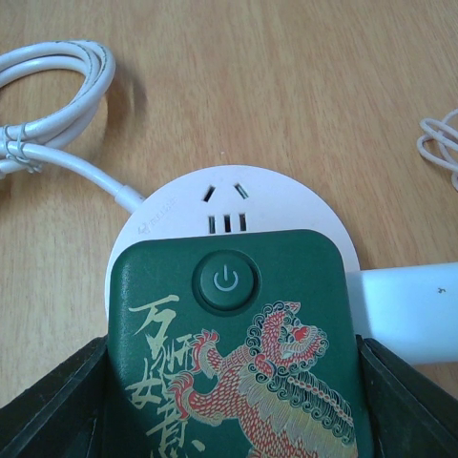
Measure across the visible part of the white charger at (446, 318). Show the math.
True span ≈ 2.5 cm
Edge pixels: (441, 264), (450, 361)
Apparent span = √((450 − 441)² + (361 − 264)²) = 97 px
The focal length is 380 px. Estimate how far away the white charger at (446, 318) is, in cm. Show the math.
Depth = focal length × true span ÷ apparent span = 380 × 2.5 ÷ 97 = 9.8 cm
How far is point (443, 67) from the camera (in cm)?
21.4
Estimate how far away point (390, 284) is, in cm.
10.0
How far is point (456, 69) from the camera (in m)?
0.213
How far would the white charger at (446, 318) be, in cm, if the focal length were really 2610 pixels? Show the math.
Depth = focal length × true span ÷ apparent span = 2610 × 2.5 ÷ 97 = 67.3 cm
